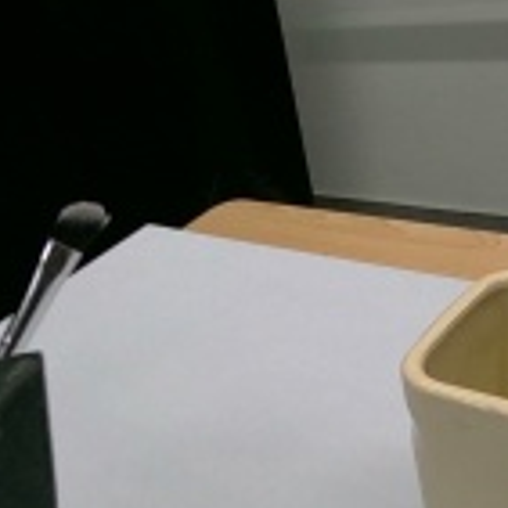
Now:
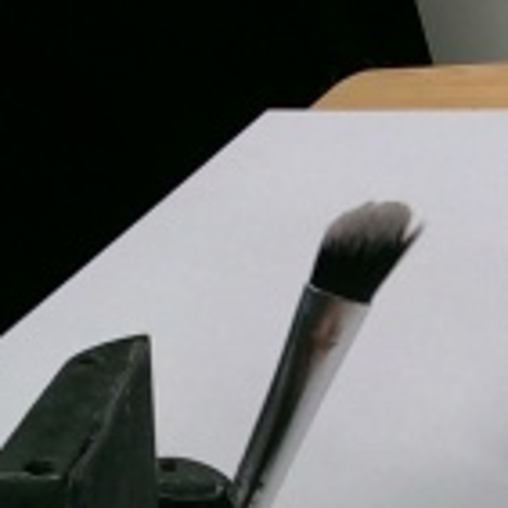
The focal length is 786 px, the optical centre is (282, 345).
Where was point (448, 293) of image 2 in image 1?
[282, 416]
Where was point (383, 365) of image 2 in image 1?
[221, 473]
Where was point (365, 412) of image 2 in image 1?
out of view
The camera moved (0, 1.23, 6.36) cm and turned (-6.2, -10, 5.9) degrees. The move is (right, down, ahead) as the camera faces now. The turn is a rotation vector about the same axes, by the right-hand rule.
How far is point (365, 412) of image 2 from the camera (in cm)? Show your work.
In image 1: out of view, so can't triangulate
Depth by eye: about 32.9 cm
